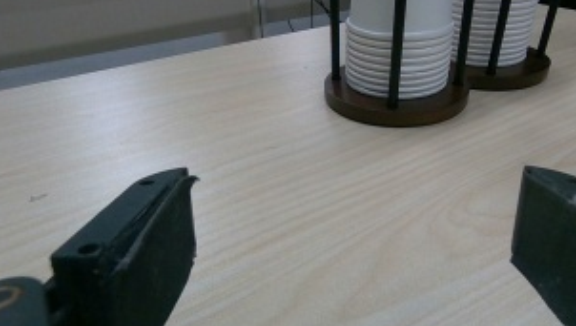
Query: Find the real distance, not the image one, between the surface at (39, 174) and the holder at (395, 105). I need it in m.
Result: They're about 0.220 m apart.
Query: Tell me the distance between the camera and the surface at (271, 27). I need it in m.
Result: Depth: 1.738 m.
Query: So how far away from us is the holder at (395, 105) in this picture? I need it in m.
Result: 0.268 m from the camera.
